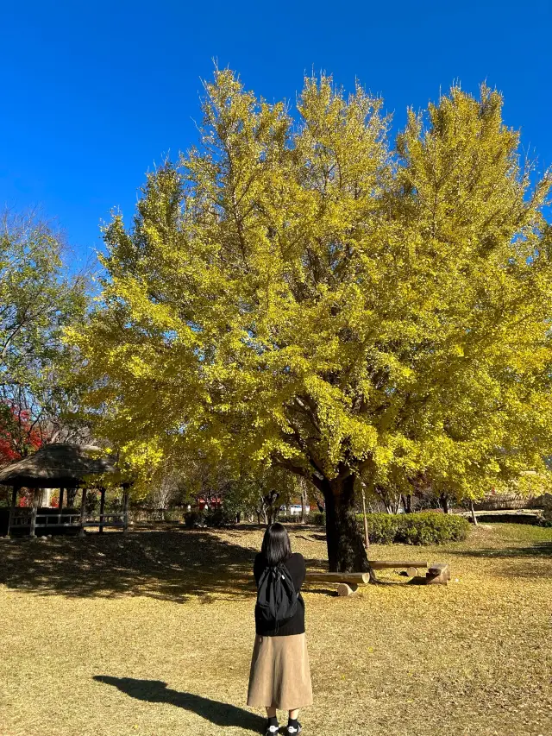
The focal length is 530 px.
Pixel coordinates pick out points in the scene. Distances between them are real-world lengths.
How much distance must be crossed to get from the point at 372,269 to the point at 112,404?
6.30m

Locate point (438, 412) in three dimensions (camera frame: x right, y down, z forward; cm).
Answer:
(273, 74, 896)

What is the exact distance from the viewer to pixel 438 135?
12.3 m

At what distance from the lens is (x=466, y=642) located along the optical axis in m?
7.13

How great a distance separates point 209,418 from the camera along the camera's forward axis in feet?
31.4

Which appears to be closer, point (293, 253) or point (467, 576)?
point (293, 253)

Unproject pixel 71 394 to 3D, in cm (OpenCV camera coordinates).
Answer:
(-759, 99, 1978)

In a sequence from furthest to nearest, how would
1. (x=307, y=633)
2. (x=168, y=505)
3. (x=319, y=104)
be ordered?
(x=168, y=505), (x=319, y=104), (x=307, y=633)

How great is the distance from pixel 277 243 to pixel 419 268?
2.82 metres

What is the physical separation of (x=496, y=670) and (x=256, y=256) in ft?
23.7

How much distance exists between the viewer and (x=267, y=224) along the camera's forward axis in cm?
1105

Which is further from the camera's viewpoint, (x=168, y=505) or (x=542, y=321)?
(x=168, y=505)

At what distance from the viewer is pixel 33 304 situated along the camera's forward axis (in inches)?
708

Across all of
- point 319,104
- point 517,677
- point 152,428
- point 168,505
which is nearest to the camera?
point 517,677

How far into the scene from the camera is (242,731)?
4.35 meters

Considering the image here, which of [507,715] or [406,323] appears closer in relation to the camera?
[507,715]

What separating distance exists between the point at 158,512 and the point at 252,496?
12.1 metres

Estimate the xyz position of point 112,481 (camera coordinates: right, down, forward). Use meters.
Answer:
(-3.23, 2.23, 10.55)

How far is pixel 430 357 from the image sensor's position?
8922 millimetres

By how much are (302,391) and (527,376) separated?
3.92 m

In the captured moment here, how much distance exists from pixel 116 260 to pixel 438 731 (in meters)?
10.3

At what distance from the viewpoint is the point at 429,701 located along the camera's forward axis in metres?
4.93

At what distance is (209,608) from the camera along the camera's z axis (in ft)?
33.9
